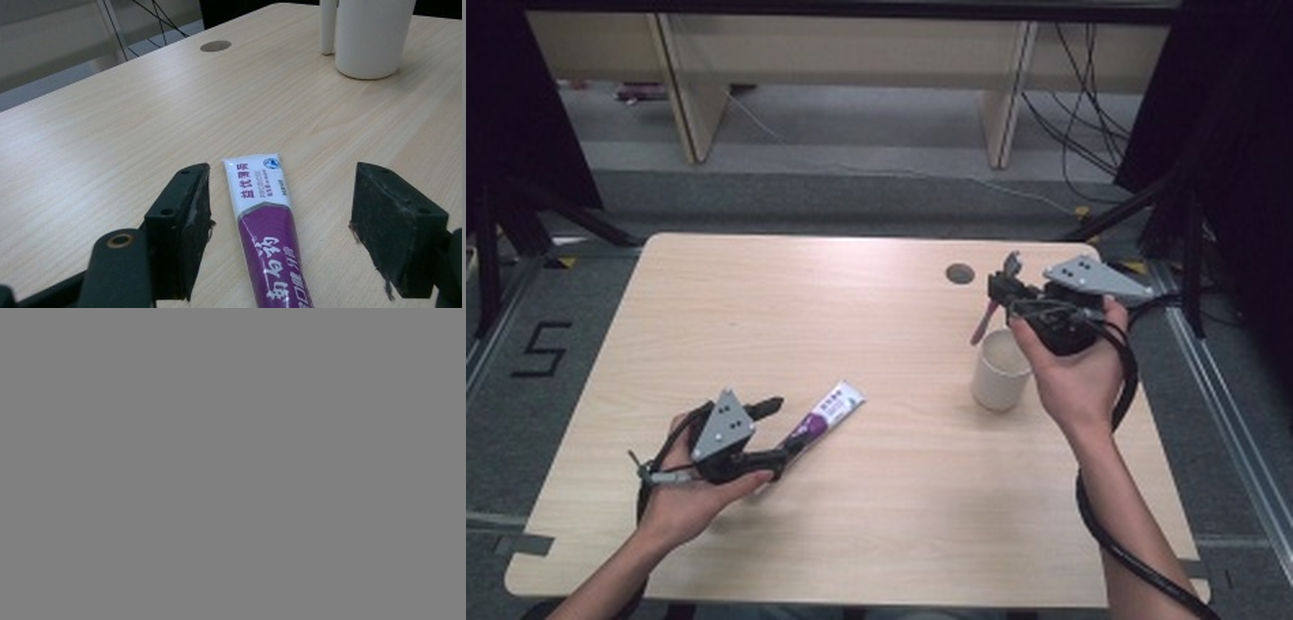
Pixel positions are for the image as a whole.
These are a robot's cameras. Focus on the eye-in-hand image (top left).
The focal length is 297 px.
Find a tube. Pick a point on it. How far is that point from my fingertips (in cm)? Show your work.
Where the fingertips would meet: pixel (284, 183), depth ≈ 11.4 cm
Tube: pixel (266, 232), depth ≈ 15.7 cm
Ahead = object depth - fingertip depth = 15.7 - 11.4 = 4.3 cm
Right of the fingertips ≈ -0.6 cm
Down from the fingertips ≈ 2.9 cm
Straight-line distance = √(ahead² + right² + down²) = √(4.3² + (-0.6)² + 2.9²) = 5.2 cm
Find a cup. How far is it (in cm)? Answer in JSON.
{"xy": [371, 33], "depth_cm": 28.6}
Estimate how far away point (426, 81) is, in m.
0.308
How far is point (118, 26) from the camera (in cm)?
144.5
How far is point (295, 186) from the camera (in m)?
0.214
